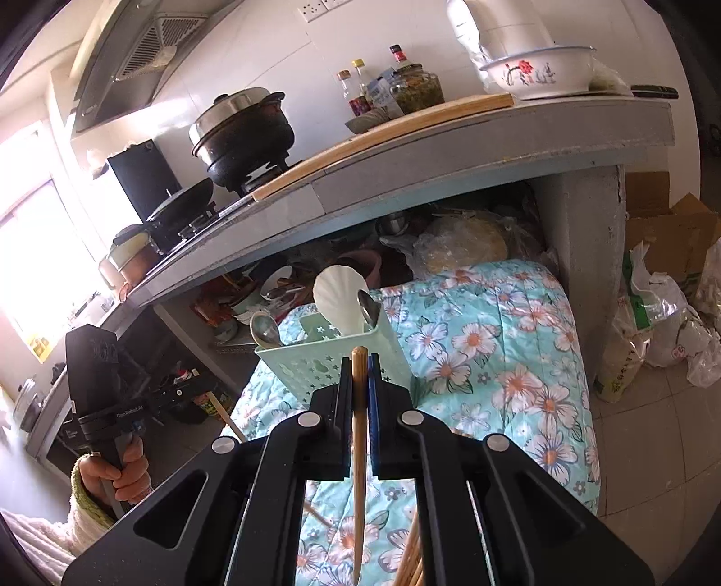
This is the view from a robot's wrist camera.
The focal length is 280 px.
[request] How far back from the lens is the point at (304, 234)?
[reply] The point at (304, 234) sits about 19.7 inches away.
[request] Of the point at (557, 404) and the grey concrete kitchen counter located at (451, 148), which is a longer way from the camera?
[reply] That would be the grey concrete kitchen counter located at (451, 148).
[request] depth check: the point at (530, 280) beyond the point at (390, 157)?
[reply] Yes.
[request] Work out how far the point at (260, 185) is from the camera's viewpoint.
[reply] 26.9 inches.
